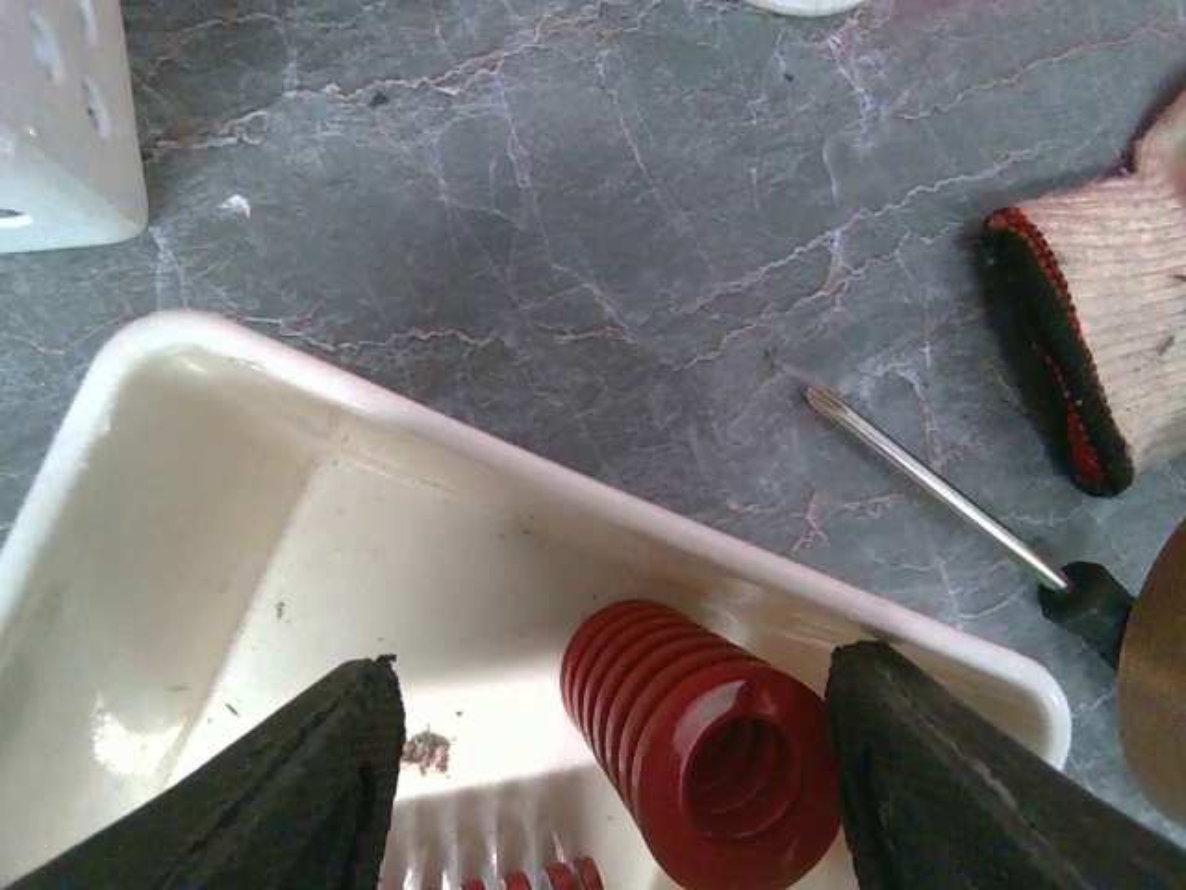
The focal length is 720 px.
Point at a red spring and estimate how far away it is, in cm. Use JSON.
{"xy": [710, 746], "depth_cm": 9.7}
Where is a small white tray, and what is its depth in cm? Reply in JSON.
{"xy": [252, 564], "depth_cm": 12.5}
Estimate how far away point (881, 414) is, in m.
0.156
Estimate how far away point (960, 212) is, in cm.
16.1
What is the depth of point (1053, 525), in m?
0.163
